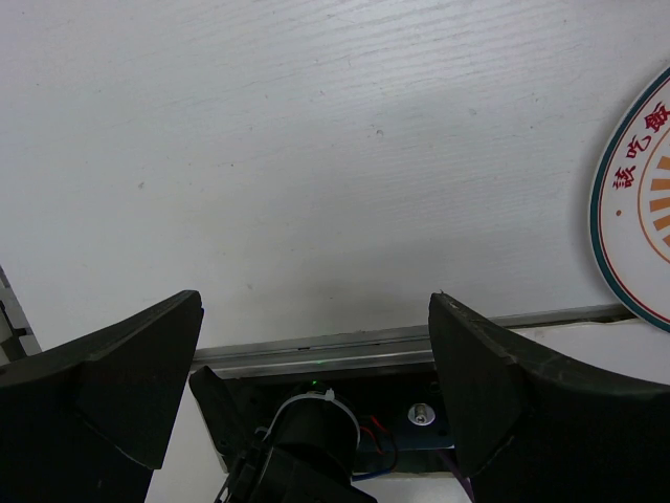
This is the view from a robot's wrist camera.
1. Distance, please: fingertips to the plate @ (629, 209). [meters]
Measured at the fingertips, my distance to the plate @ (629, 209) is 0.197 m.
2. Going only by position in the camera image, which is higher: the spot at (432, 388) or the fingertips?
The fingertips are higher in the camera image.
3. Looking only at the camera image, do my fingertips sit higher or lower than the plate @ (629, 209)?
The fingertips are lower in the camera image.
